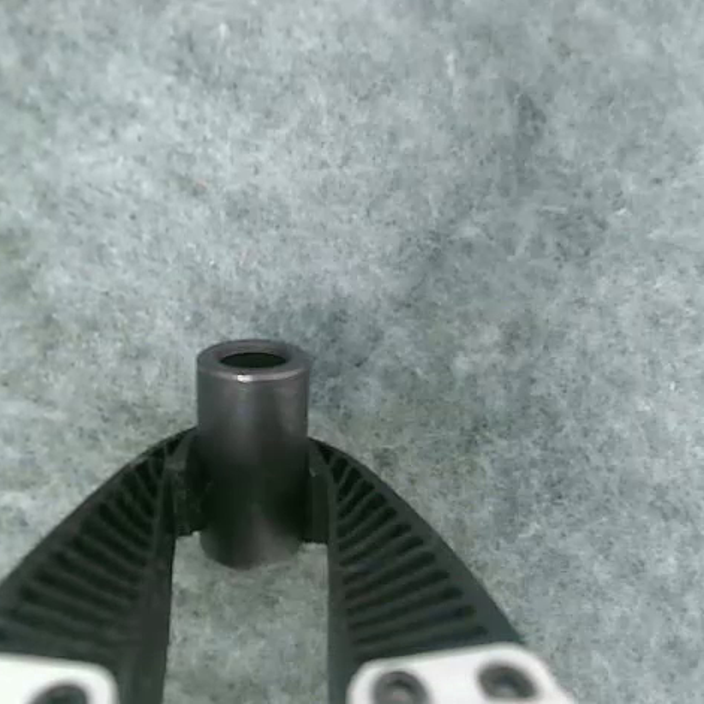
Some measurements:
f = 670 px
1. How much is the width of the dark sleeve at 251,422 in inches?
0.7 in
